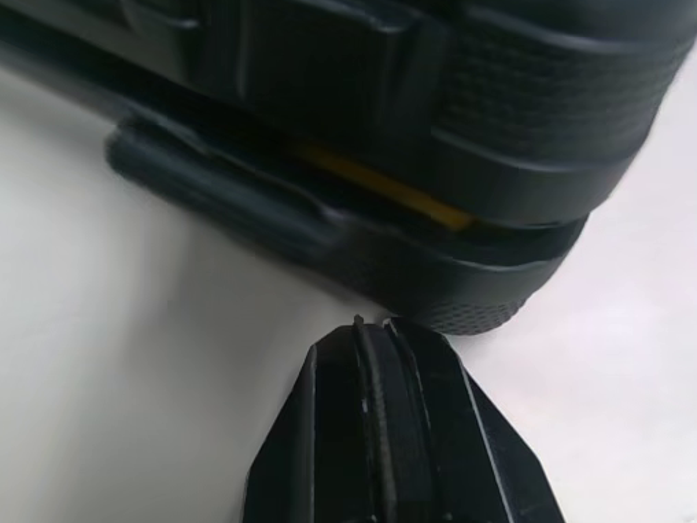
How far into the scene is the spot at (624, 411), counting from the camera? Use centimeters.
Approx. 9.0 centimeters.

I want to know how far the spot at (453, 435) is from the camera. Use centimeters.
Approx. 6.2 centimeters.

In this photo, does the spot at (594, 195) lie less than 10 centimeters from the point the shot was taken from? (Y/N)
Y.

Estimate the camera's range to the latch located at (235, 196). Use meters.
Approx. 0.086 meters.

